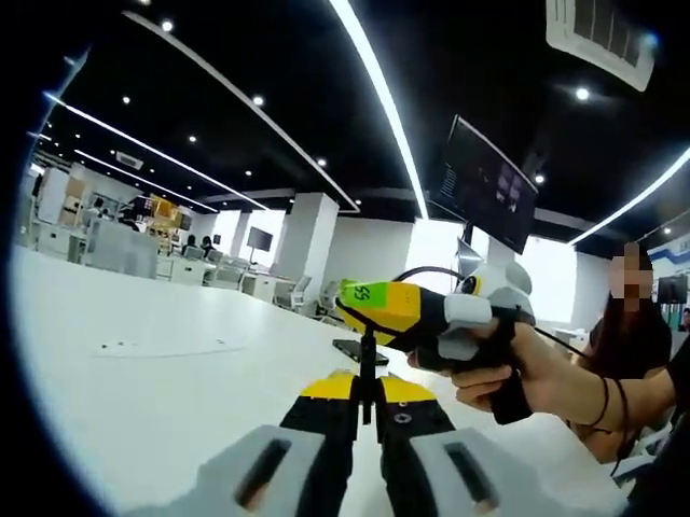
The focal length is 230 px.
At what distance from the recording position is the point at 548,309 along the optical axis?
3601 mm

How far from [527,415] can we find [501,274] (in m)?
0.140

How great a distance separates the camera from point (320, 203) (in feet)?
14.438

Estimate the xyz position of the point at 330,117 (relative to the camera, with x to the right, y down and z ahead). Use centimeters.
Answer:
(-43.4, -196.3, 253.3)

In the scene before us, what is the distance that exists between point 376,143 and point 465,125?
8.709 feet

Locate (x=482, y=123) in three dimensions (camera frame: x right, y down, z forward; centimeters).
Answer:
(138.5, -165.3, 198.3)

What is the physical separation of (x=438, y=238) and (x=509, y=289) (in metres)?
4.852

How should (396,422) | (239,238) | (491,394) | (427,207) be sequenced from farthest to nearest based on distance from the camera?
(239,238) > (427,207) > (491,394) > (396,422)

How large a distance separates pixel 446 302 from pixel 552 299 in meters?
5.355

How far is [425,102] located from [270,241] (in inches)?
139.94

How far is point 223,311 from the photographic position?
0.560m

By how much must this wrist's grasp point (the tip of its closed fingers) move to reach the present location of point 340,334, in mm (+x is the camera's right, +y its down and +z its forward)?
(-70, 166, 565)

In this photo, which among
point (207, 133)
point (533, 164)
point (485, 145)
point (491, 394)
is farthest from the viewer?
point (207, 133)

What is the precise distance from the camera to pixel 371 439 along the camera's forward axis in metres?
0.193

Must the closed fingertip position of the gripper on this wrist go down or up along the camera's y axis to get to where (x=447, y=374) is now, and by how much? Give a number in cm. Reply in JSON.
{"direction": "down", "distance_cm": 4.3}

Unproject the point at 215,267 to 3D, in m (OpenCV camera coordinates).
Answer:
(-1.668, 0.022, 2.168)

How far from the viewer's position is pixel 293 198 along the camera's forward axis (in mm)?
5426

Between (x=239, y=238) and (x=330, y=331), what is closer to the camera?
(x=330, y=331)

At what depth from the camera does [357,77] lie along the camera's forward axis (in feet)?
5.875

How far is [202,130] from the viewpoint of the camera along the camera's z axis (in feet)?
8.935

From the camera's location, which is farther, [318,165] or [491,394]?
[318,165]

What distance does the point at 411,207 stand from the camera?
189.72 inches

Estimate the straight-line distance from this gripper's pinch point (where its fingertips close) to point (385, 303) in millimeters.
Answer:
35

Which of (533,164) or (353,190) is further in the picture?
(353,190)

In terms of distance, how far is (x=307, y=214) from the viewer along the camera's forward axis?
4.441 m

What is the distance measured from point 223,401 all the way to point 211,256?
4.634 meters

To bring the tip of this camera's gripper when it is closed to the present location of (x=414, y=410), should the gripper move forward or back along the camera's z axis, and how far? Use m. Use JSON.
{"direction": "back", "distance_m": 0.048}
